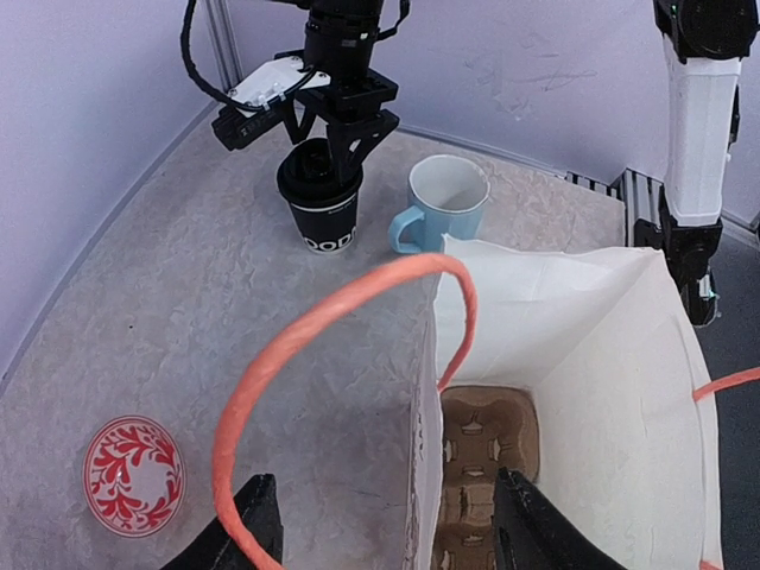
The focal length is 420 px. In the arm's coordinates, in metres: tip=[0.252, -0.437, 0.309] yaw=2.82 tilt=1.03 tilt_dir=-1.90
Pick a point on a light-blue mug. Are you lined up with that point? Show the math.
Light-blue mug: at (449, 189)
Spot straight below the gripper: (385, 518)
Offset right in the image ≈ 0.078 m
Offset up in the image ≈ 0.319 m
Image right, in the arm's axes = (cos(yaw), sin(yaw)) = (cos(2.82), sin(2.82)) = (-0.949, 0.316)
Image up, in the arm's axes = (-sin(yaw), cos(yaw)) = (-0.316, -0.949)
Move = offset right × image right + offset up × image up = 0.078 × (-0.949, 0.316) + 0.319 × (-0.316, -0.949) = (-0.175, -0.278) m
New position = tip + move = (0.252, -0.437) + (-0.175, -0.278) = (0.077, -0.715) m
Distance to move = √((-0.175)² + (-0.278)²) = 0.328 m
Lined up (within 0.02 m)? 0.328 ≥ 0.02, so no
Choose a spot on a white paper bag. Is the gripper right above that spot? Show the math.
White paper bag: at (589, 331)
Spot straight below the gripper: (385, 518)
Offset right in the image ≈ 0.132 m
Offset up in the image ≈ 0.097 m
Image right, in the arm's axes = (cos(yaw), sin(yaw)) = (cos(2.82), sin(2.82)) = (-0.949, 0.316)
Image up, in the arm's axes = (-sin(yaw), cos(yaw)) = (-0.316, -0.949)
Move = offset right × image right + offset up × image up = 0.132 × (-0.949, 0.316) + 0.097 × (-0.316, -0.949) = (-0.156, -0.050) m
New position = tip + move = (0.252, -0.437) + (-0.156, -0.050) = (0.096, -0.487) m
Distance to move = √((-0.156)² + (-0.050)²) = 0.164 m
Lined up (within 0.02 m)? 0.164 ≥ 0.02, so no
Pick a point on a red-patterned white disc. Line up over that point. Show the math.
Red-patterned white disc: at (133, 462)
Spot straight below the gripper: (385, 518)
Offset right in the image ≈ -0.252 m
Offset up in the image ≈ 0.035 m
Image right, in the arm's axes = (cos(yaw), sin(yaw)) = (cos(2.82), sin(2.82)) = (-0.949, 0.316)
Image up, in the arm's axes = (-sin(yaw), cos(yaw)) = (-0.316, -0.949)
Move = offset right × image right + offset up × image up = -0.252 × (-0.949, 0.316) + 0.035 × (-0.316, -0.949) = (0.228, -0.113) m
New position = tip + move = (0.252, -0.437) + (0.228, -0.113) = (0.480, -0.550) m
Distance to move = √(0.228² + (-0.113)²) = 0.254 m
Lined up before the move (within 0.02 m)? 0.254 ≥ 0.02, so no
